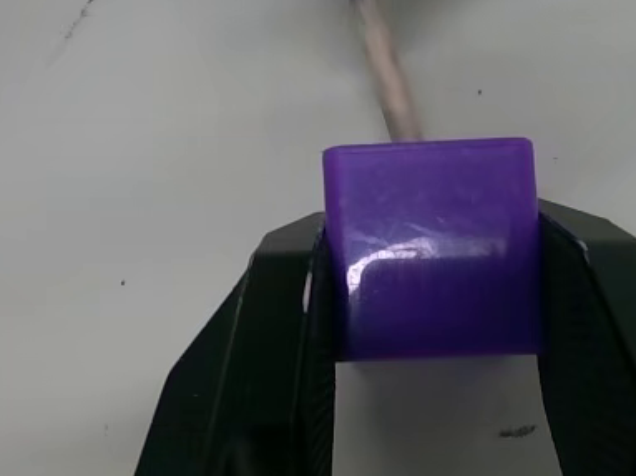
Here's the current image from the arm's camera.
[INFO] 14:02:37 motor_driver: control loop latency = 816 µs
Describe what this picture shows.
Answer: A shiny purple cube sits between two dark gripper jaws above a pale surface with a few dark specks, and a blurry pinkish-tan rod-like shape is visible behind it.
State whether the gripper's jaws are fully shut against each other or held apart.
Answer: The jaws are held apart, with an object between them.
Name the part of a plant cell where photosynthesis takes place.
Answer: Photosynthesis takes place in the chloroplasts.
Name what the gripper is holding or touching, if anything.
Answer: The gripper has a shiny purple cube between its jaws.
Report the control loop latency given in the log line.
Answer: The control loop latency is 816 µs.
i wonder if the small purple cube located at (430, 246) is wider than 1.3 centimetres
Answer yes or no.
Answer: yes
